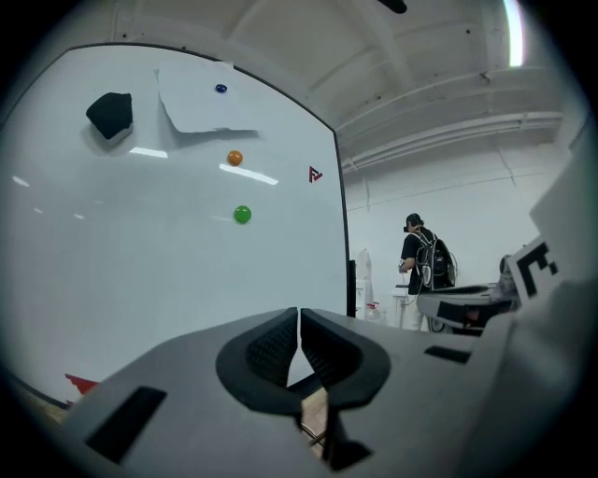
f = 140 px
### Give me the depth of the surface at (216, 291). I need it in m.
Around 0.204 metres

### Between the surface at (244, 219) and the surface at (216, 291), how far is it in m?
Around 0.134 metres

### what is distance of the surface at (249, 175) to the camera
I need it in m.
Around 0.269 metres

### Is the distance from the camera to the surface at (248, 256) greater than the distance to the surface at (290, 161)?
No

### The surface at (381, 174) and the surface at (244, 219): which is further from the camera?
The surface at (381, 174)

